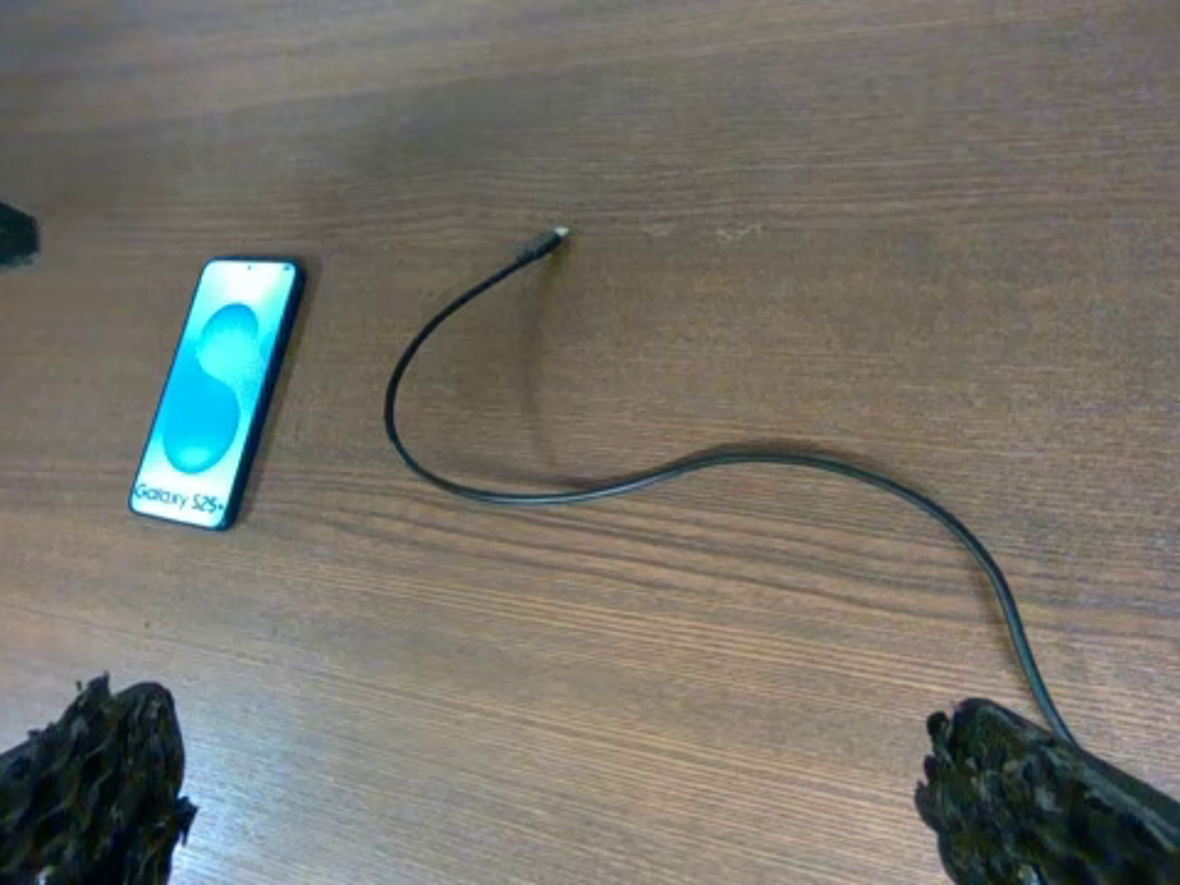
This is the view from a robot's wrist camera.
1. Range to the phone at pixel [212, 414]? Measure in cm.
45.1
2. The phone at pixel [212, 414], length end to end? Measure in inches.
6.3
